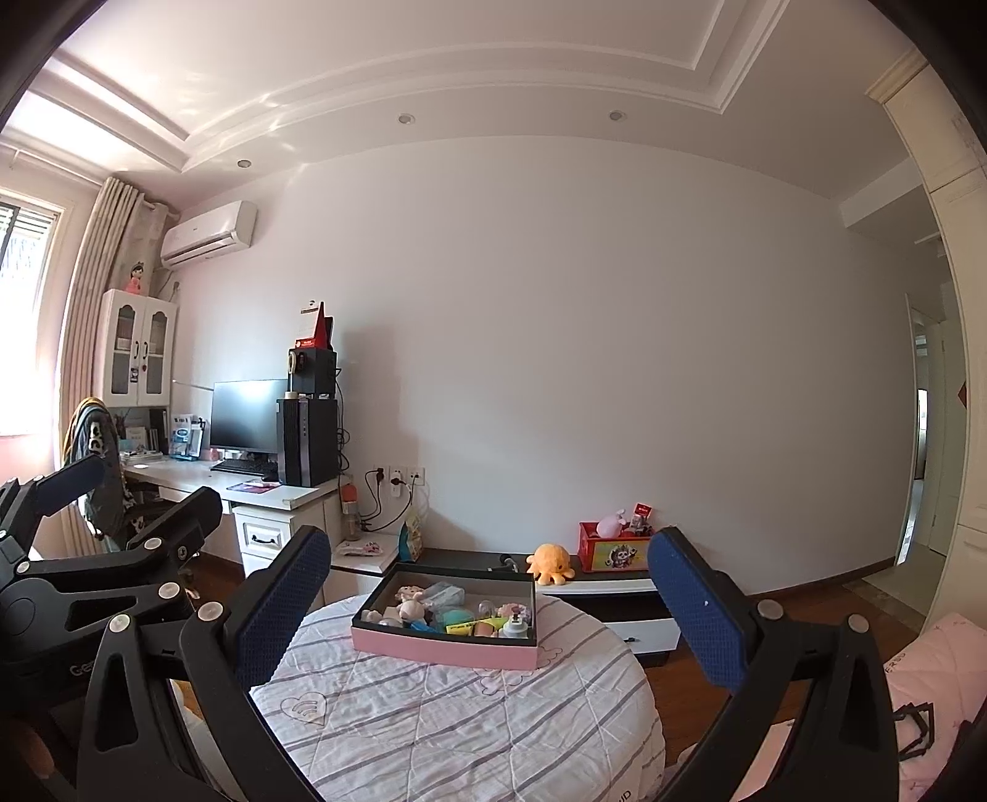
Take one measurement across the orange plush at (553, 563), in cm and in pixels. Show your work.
Physical size ~ 17.1 cm
Edge pixels: (527, 565), (571, 563)
Size in the image = sqrt((571 - 527)**2 + (565 - 563)**2) = 44 px
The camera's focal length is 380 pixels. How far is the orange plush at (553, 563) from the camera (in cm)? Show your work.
Depth = focal length * physical size / size in the image = 380 * 17.1 / 44 = 147.7 cm
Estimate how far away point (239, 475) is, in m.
1.526
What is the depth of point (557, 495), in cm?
168.0
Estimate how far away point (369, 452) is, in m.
1.748
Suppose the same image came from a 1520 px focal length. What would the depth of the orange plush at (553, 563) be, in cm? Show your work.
Depth = focal length * physical size / size in the image = 1520 * 17.1 / 44 = 590.7 cm
